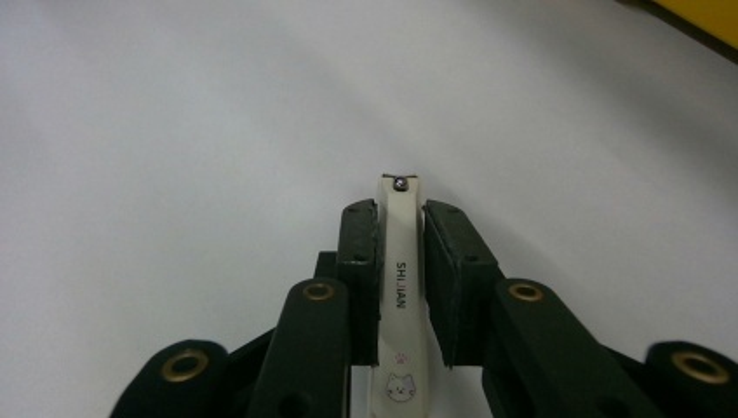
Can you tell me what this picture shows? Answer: A black robotic gripper holds a pale nail clipper with a cat drawing over a plain white surface, with part of something yellow in the top right corner.
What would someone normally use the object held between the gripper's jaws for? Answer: It is a nail clipper, used for trimming fingernails or toenails.
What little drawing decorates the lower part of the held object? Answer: A cat face with a small pink paw print
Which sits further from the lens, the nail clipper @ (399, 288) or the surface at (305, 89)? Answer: The surface at (305, 89)
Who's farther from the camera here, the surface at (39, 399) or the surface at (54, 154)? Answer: The surface at (54, 154)
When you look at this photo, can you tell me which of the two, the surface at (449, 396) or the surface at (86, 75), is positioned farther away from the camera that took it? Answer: The surface at (86, 75)
